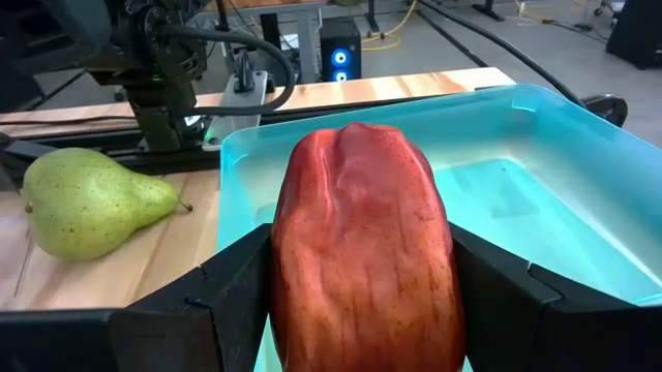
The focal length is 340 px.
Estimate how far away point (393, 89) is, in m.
0.44
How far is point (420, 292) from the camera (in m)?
0.08
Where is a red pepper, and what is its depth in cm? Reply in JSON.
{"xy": [360, 248], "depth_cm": 7.9}
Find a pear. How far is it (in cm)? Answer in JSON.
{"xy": [93, 211], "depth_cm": 21.6}
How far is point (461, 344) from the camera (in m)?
0.08
